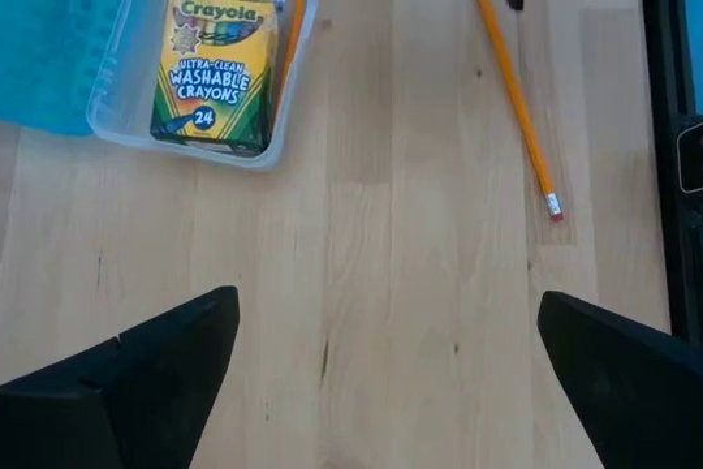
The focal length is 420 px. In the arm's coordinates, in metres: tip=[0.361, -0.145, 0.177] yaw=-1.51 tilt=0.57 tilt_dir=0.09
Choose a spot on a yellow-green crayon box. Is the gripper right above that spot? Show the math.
Yellow-green crayon box: pixel (212, 115)
Going straight down, the gripper lands at: (372, 325)
Gap right in the image: about -0.103 m
Gap up in the image: about 0.133 m
Image right, in the arm's axes = (cos(yaw), sin(yaw)) = (cos(-1.51), sin(-1.51)) = (0.061, -0.998)
Image up, in the arm's axes = (-sin(yaw), cos(yaw)) = (0.998, 0.061)
Move = gap right * image right + gap up * image up = -0.103 * (0.061, -0.998) + 0.133 * (0.998, 0.061) = (0.126, 0.111) m
Goal = tip + move = (0.361, -0.145) + (0.126, 0.111) = (0.487, -0.034) m
Length of the move = sqrt(0.126^2 + 0.111^2) = 0.168 m
Lined up (within 0.02 m)? 0.168 >= 0.02, so no
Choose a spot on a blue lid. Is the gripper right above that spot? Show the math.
Blue lid: pixel (18, 52)
Going straight down, the gripper lands at: (372, 325)
Gap right in the image: about -0.263 m
Gap up in the image: about 0.200 m
Image right, in the arm's axes = (cos(yaw), sin(yaw)) = (cos(-1.51), sin(-1.51)) = (0.061, -0.998)
Image up, in the arm's axes = (-sin(yaw), cos(yaw)) = (0.998, 0.061)
Move = gap right * image right + gap up * image up = -0.263 * (0.061, -0.998) + 0.200 * (0.998, 0.061) = (0.184, 0.275) m
Goal = tip + move = (0.361, -0.145) + (0.184, 0.275) = (0.545, 0.130) m
Length of the move = sqrt(0.184^2 + 0.275^2) = 0.331 m
Lined up (within 0.02 m)? 0.331 >= 0.02, so no
